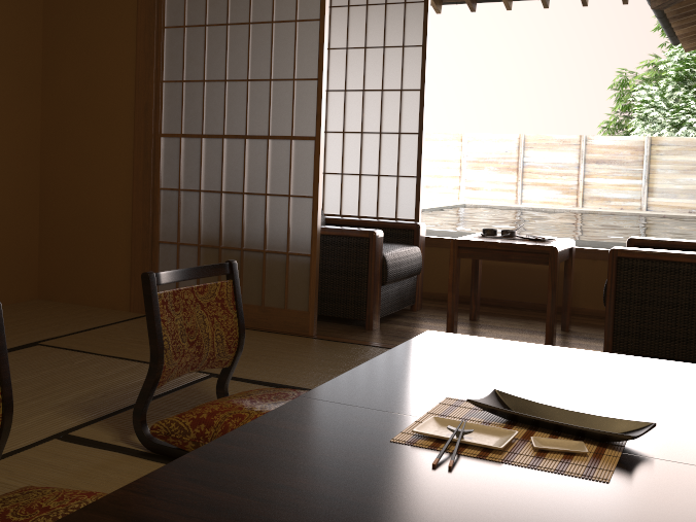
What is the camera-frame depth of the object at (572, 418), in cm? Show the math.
Edges: (469, 400), (642, 434)
Real span across the view ≈ 36.8 cm
Span in the image = √((642 − 469)² + (434 − 400)²) = 176 px
Focal length ≈ 910 px
Depth = focal length × real span ÷ span in the image = 910 × 36.8 ÷ 176 = 190.3 cm
